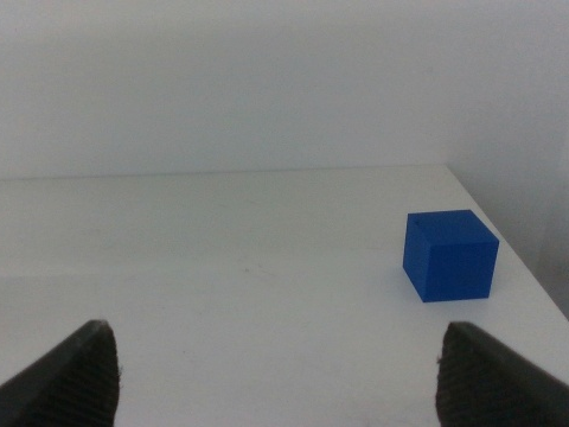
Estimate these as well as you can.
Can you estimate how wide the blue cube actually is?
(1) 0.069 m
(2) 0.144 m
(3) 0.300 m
(1)
